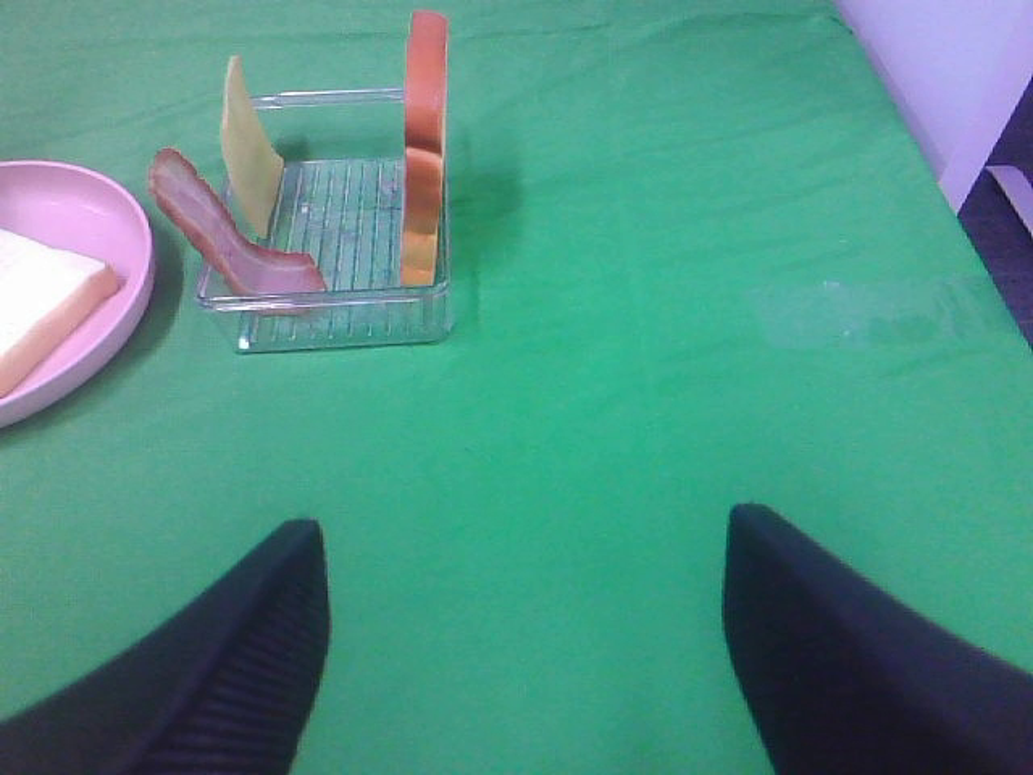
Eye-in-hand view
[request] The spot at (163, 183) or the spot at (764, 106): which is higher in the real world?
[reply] The spot at (163, 183)
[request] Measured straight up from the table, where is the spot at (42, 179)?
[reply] 21 mm
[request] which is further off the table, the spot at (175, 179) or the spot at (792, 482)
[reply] The spot at (175, 179)
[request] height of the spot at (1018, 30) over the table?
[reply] 93 mm
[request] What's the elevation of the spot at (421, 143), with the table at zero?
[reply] 101 mm
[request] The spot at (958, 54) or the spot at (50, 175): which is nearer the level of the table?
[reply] The spot at (50, 175)
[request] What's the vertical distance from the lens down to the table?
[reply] 351 mm
